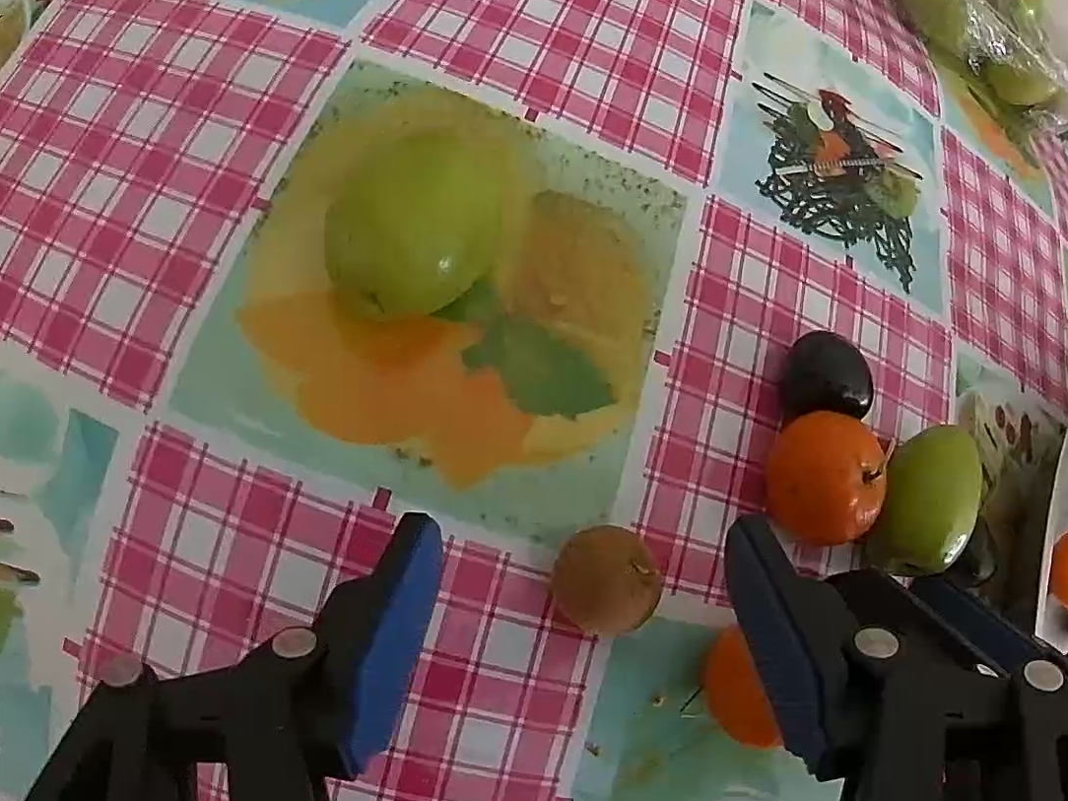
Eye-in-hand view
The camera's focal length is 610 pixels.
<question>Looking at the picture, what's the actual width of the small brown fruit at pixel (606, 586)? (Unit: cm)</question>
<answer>Close to 2.3 centimeters.</answer>
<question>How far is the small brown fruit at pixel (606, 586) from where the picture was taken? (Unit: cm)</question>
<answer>The small brown fruit at pixel (606, 586) sits about 12.3 centimeters away.</answer>
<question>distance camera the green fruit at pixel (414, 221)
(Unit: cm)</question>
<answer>11.8 centimeters.</answer>
